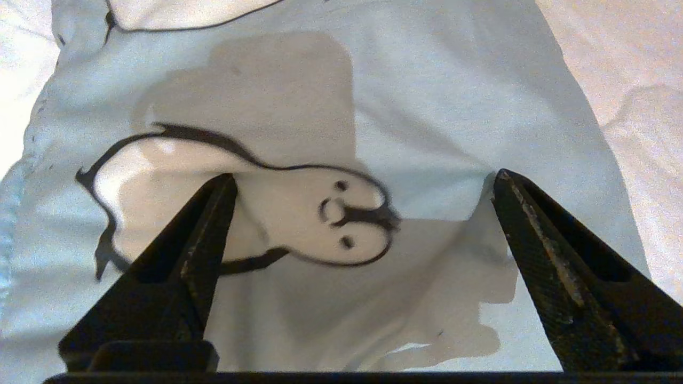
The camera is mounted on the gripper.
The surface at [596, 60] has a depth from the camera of 42.3 cm.
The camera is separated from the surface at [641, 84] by 42.5 cm.
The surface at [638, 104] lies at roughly 41.1 cm from the camera.
